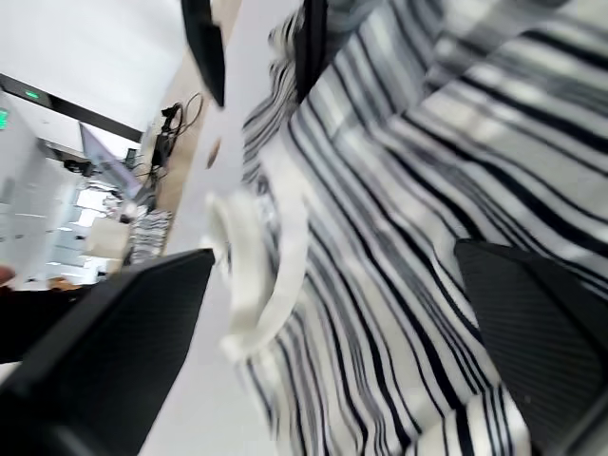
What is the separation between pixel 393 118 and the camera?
0.461 feet

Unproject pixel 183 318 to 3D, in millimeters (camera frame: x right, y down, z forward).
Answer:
(-37, 21, 81)

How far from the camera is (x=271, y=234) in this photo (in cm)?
18.6

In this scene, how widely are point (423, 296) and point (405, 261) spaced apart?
17mm

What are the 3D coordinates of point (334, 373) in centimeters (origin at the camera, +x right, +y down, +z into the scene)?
(1.0, 6.5, 14.3)

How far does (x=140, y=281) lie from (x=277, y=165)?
0.453ft

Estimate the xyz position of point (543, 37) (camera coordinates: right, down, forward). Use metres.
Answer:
(0.079, -0.071, 0.097)

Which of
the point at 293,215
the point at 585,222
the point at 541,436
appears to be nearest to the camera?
the point at 541,436

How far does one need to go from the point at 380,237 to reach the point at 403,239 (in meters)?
0.012

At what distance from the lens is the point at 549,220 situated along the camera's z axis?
90 millimetres

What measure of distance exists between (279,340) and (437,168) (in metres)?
0.129

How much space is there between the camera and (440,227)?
0.117 m

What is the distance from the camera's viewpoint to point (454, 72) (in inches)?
4.80

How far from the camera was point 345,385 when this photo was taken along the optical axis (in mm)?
137

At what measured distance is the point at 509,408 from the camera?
86mm

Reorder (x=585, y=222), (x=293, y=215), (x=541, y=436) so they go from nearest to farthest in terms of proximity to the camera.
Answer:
(x=541, y=436)
(x=585, y=222)
(x=293, y=215)

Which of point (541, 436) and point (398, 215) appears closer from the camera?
point (541, 436)

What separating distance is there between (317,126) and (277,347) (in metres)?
0.135

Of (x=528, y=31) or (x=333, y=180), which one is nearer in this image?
(x=528, y=31)

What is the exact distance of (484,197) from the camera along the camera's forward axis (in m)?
0.106

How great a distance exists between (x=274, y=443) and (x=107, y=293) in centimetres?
14.5

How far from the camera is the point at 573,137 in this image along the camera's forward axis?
0.089 metres

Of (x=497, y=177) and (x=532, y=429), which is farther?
(x=497, y=177)
